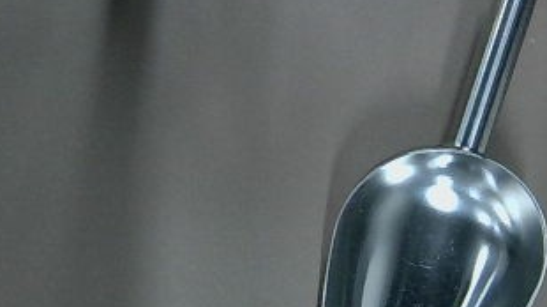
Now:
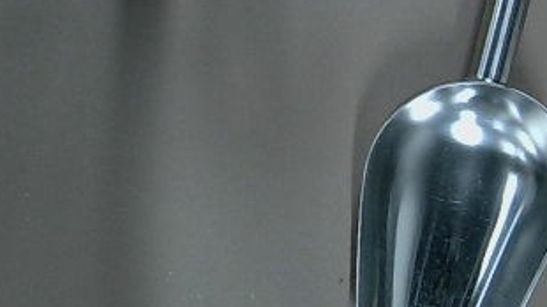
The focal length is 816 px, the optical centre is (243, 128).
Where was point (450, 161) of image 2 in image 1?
[423, 225]
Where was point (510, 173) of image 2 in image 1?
[483, 243]
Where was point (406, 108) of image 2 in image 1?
[382, 169]
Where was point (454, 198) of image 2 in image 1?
[425, 263]
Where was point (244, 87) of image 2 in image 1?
[220, 134]
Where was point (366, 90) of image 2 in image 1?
[343, 147]
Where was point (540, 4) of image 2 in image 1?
[526, 73]
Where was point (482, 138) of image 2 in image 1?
[457, 205]
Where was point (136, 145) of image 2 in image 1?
[107, 186]
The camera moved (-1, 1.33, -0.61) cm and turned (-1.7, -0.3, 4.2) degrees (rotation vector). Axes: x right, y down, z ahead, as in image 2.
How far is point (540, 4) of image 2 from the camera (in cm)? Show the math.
In image 1: (526, 73)
Lens distortion: small
Without the rotation = (526, 73) rotated by (1.7, 0.3, -4.2) degrees = (526, 28)
Disparity in y = 28 - 4 = 24 px
Pixels from centre = 28 - 128 = -100 px
Depth = (focal length * move down - pixels from centre * move ahead) / disparity = (816 * 1.33 - (-100) * (-0.61)) / 24 = (1085.28 - 61) / 24 = 1024.28 / 24 = 42.7 cm
